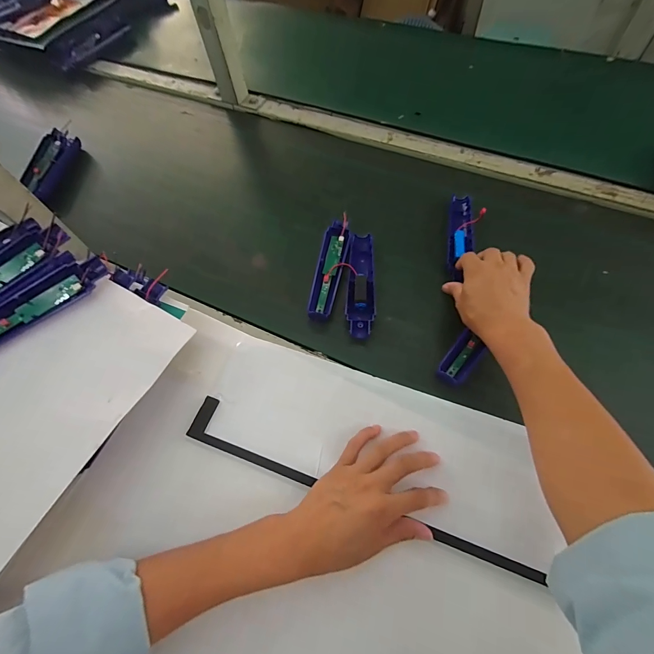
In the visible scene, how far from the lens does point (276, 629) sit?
343 millimetres

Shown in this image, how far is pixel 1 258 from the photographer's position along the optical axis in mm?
404

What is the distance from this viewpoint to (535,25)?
1495 mm

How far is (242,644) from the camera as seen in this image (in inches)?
13.07

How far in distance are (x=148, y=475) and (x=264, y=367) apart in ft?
0.57

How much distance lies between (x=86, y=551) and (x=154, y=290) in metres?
0.28

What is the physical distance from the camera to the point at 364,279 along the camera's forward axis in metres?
0.47

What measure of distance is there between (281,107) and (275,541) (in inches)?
28.89

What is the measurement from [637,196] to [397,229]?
37.8cm

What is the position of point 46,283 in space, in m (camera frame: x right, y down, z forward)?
(-0.315, -0.049, 0.385)

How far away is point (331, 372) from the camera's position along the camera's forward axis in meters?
0.43

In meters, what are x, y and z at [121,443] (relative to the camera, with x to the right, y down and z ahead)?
(-0.237, 0.135, 0.398)

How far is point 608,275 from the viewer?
479 millimetres

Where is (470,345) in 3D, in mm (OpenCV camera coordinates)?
(181, 23, 434)

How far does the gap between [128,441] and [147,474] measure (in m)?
0.05

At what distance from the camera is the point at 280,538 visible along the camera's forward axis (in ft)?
0.99

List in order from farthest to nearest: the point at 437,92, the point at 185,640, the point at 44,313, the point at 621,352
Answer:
the point at 437,92, the point at 621,352, the point at 44,313, the point at 185,640

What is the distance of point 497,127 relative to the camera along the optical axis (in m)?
0.88

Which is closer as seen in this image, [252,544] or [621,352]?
[252,544]

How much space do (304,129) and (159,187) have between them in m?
0.29

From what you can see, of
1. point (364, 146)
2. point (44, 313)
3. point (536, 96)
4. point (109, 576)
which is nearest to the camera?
point (109, 576)

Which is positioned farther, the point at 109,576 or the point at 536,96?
the point at 536,96
